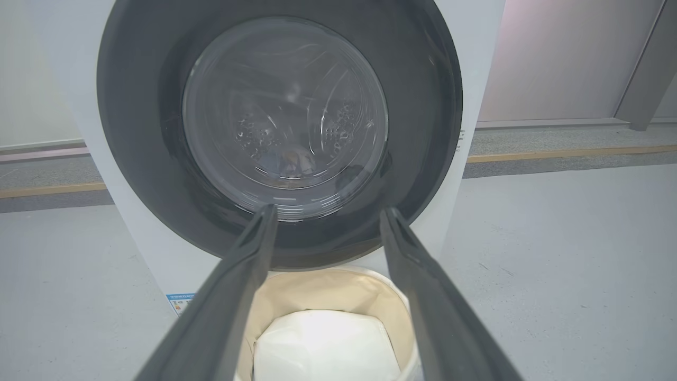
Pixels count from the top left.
- what is distance of the door at pixel (x=280, y=110) to the camera
1: 20.0 centimetres
2: 38.1 centimetres
3: 10.5 centimetres
4: 5.5 centimetres
- 2: 38.1 centimetres
- What distance separates point (x=69, y=358) from the camera?
1: 53.3 centimetres
2: 26.4 centimetres
- 1: 53.3 centimetres
- What's the difference between how far point (x=75, y=261) is and how far point (x=471, y=14) is from the camera?
1: 22.7 centimetres
2: 45.7 centimetres
3: 185.3 centimetres
4: 92.0 centimetres
- 2: 45.7 centimetres
- what is distance of point (x=566, y=315) to the camera
1: 32.9 centimetres
2: 61.7 centimetres
3: 9.3 centimetres
4: 17.5 centimetres
- 2: 61.7 centimetres
- Give me the range from the camera to point (x=345, y=347).
1: 18.5 centimetres
2: 11.5 centimetres
3: 29.7 centimetres
4: 47.7 centimetres
- 4: 47.7 centimetres
